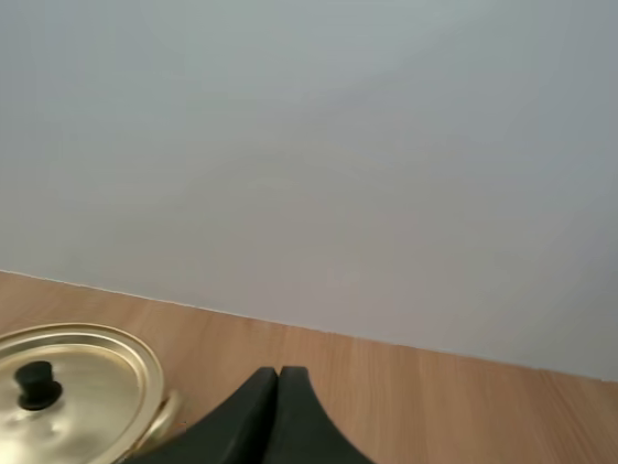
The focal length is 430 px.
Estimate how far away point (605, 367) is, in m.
0.522
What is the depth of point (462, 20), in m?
0.359
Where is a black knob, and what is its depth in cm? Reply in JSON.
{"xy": [42, 390], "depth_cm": 29.9}
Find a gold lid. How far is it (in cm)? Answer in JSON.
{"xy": [44, 438], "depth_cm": 28.4}
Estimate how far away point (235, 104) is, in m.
0.414
